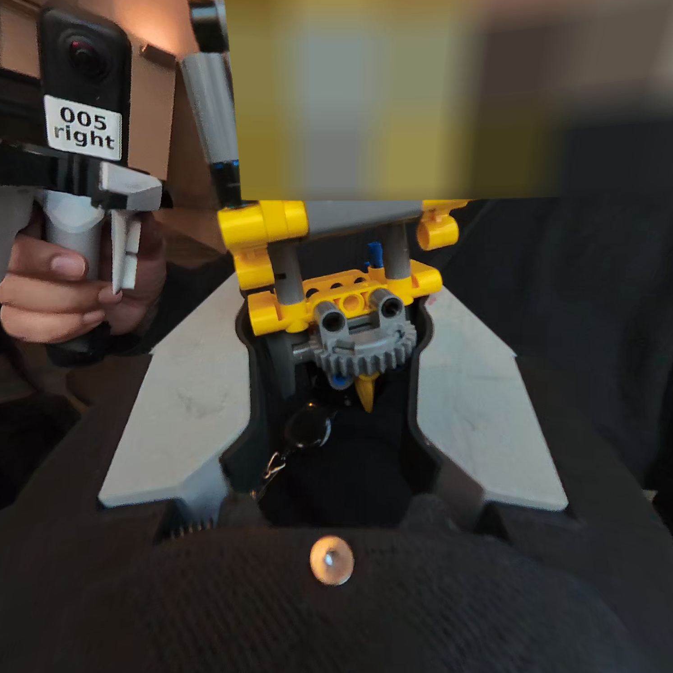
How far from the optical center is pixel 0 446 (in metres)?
0.564

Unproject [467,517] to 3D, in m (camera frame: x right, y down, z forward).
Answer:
(0.023, 0.032, 0.068)

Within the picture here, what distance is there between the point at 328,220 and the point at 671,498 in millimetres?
300

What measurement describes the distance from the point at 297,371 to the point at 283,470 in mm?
180

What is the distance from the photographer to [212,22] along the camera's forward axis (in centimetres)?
5.9

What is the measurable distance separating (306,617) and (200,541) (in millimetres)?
18

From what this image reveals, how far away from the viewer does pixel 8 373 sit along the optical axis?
1342mm

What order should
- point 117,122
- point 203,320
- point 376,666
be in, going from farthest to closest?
point 117,122 → point 203,320 → point 376,666

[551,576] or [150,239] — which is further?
[150,239]

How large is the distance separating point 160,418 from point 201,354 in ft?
0.064

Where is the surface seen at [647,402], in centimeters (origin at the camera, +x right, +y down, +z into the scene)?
(19.5, 4.0, 23.3)

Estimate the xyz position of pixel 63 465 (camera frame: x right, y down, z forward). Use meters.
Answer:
(-0.049, 0.023, 0.068)

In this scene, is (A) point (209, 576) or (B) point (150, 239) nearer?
(A) point (209, 576)

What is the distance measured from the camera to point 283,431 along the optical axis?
25.8cm

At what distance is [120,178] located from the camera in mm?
151

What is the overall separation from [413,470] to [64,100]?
0.278 metres

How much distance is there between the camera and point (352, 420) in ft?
0.904

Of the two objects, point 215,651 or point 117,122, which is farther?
point 117,122

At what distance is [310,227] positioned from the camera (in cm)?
8.0

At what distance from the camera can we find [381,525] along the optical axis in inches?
9.80

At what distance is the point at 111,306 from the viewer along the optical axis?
0.233 m

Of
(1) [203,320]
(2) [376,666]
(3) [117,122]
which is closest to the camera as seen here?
(2) [376,666]
